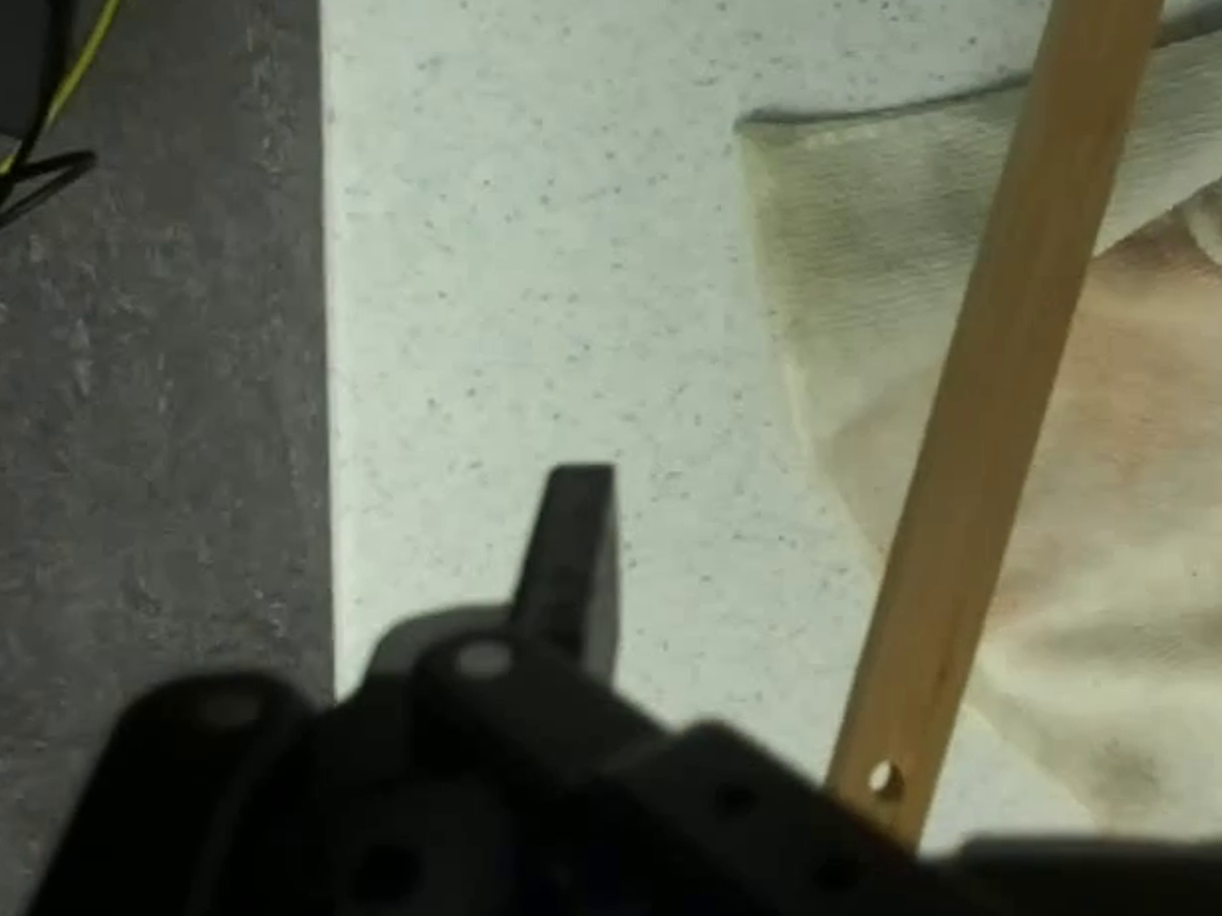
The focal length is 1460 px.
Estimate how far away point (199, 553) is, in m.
1.355
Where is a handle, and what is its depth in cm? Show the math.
Pixel: (1036, 281)
Opposite edges: (992, 198), (1097, 229)
Size in pixels = sqrt((1097 - 992)**2 + (229 - 198)**2) = 109 px
Physical size ~ 1.5 cm
Distance = focal length * physical size / size in pixels = 1460 * 1.5 / 109 = 20.1 cm
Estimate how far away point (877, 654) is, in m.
0.189
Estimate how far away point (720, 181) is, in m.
0.324
